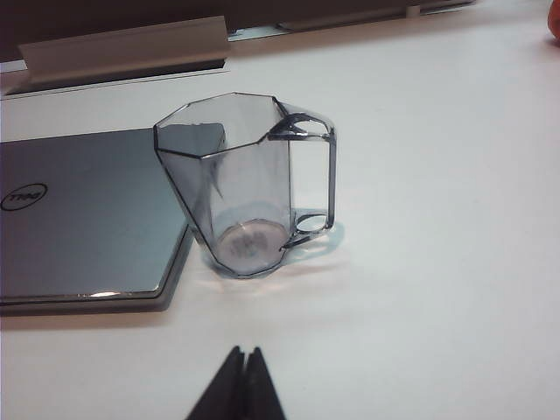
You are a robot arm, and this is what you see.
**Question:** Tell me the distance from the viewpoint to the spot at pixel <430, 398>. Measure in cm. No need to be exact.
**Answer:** 19 cm

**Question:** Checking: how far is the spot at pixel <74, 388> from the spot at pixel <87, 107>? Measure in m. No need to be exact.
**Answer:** 0.45 m

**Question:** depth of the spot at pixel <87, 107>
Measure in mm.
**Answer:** 564 mm

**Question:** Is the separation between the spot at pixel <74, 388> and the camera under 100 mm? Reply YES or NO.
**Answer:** NO

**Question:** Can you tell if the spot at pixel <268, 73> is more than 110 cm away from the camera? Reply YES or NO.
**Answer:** NO

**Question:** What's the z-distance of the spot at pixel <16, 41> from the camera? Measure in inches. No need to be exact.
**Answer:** 28 in

